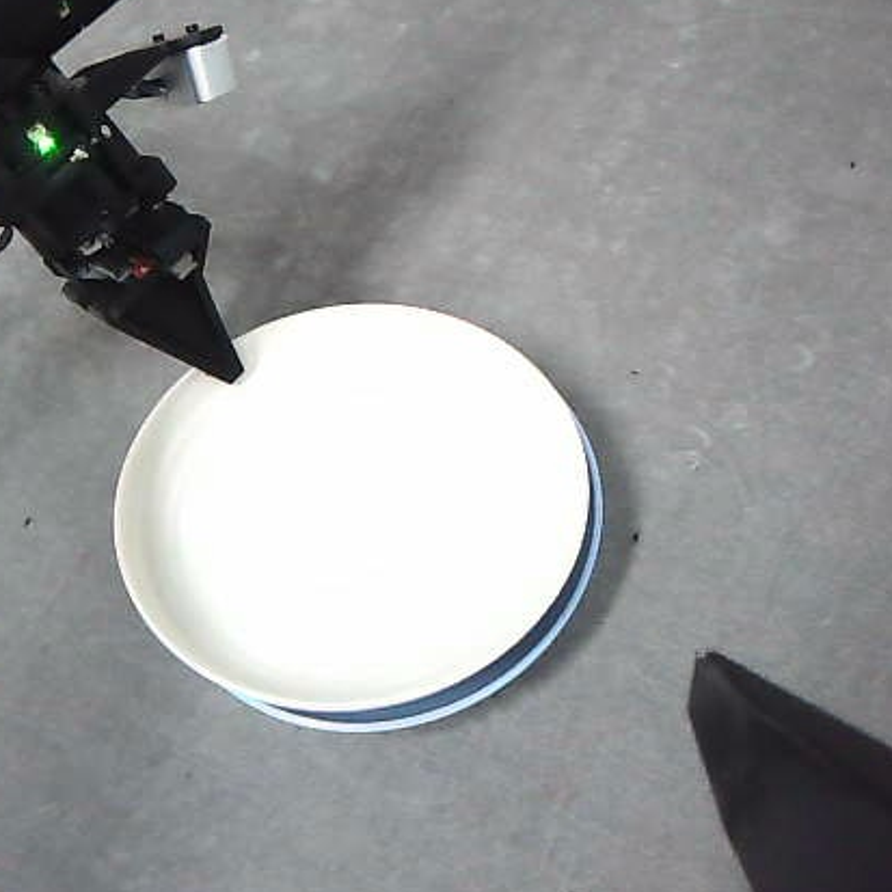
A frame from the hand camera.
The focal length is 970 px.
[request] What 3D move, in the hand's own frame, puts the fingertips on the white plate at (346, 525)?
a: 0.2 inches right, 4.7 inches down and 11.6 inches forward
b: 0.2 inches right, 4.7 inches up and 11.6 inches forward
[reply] a
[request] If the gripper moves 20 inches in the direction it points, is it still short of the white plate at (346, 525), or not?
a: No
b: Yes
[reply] a
